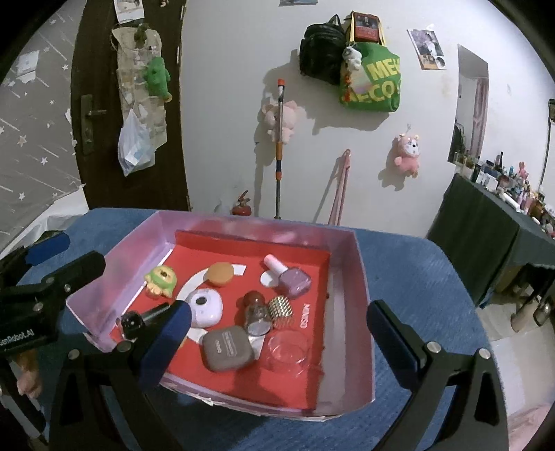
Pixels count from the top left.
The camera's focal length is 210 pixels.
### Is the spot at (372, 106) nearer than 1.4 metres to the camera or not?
Yes.

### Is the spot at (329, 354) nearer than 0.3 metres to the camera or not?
Yes.

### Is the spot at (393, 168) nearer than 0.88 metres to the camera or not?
No.

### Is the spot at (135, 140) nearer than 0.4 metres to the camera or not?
No.

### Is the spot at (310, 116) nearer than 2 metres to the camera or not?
Yes.

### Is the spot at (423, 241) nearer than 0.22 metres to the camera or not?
No.

